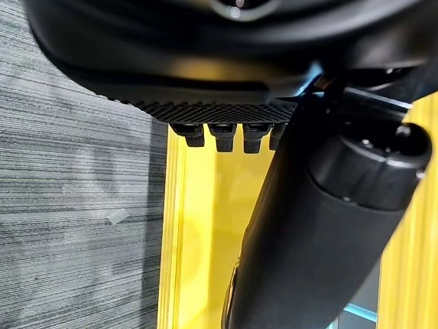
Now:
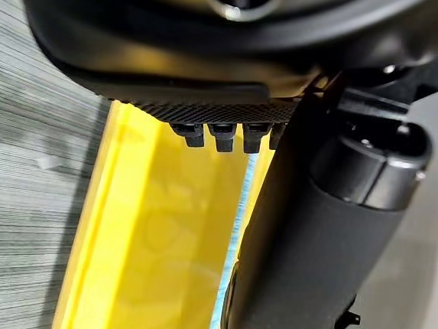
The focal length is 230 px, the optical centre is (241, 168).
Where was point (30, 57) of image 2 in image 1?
[61, 136]
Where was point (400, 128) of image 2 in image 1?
on the gripper
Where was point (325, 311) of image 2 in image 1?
on the gripper
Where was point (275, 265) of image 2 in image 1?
on the gripper
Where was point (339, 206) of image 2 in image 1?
on the gripper
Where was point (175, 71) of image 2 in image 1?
on the gripper
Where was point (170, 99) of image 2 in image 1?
on the gripper
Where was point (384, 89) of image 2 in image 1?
on the gripper
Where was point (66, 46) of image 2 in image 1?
on the gripper
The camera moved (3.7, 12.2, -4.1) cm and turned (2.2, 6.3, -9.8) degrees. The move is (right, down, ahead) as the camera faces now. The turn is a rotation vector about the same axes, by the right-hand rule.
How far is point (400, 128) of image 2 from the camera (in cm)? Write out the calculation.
Same point in image 1: it moves with the camera, so can't triangulate
Estimated depth ≈ 5.9 cm
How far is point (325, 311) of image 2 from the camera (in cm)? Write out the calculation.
Same point in image 1: it moves with the camera, so can't triangulate
Estimated depth ≈ 8.1 cm
